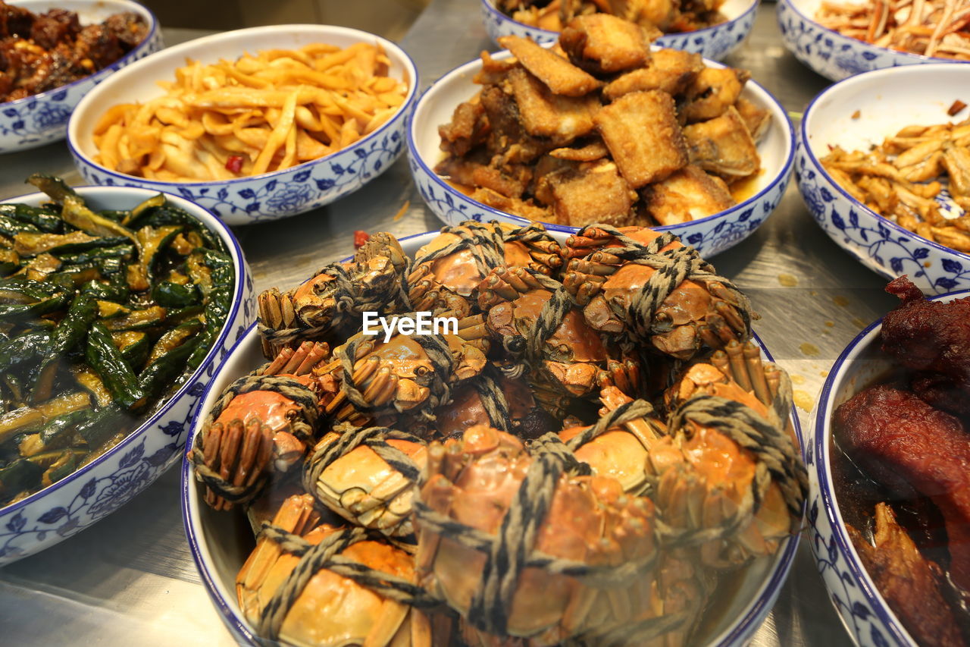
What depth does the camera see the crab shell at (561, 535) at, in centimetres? 22.4 centimetres
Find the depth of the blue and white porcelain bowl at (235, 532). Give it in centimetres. 29.5 centimetres
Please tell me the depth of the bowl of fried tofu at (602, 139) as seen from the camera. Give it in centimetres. 47.0 centimetres
